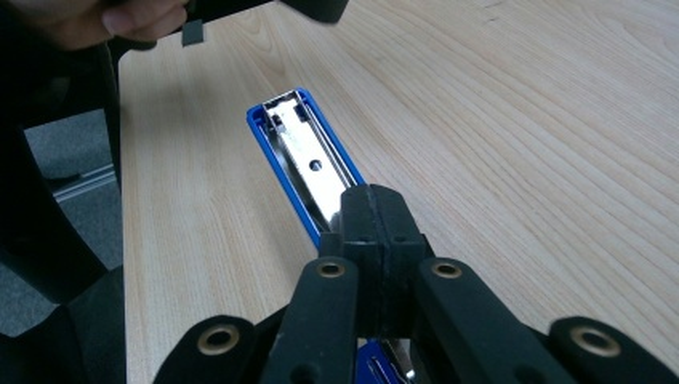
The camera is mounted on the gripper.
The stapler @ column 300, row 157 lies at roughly 11.5 centimeters from the camera.
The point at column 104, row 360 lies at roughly 21.9 centimeters from the camera.
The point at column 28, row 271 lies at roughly 32.9 centimeters from the camera.
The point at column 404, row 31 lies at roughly 28.7 centimeters from the camera.
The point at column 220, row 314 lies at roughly 15.3 centimeters from the camera.
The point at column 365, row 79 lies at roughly 25.1 centimeters from the camera.
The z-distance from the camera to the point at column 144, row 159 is 22.7 centimeters.
